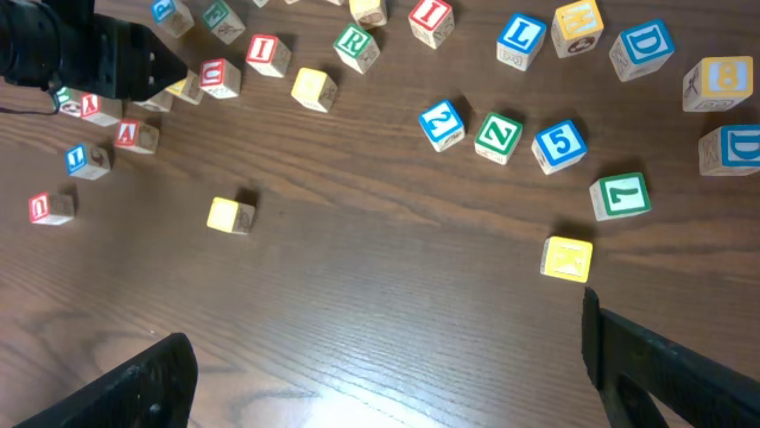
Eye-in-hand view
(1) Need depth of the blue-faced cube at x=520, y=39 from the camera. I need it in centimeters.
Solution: 32 cm
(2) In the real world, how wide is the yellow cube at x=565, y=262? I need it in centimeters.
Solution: 3 cm
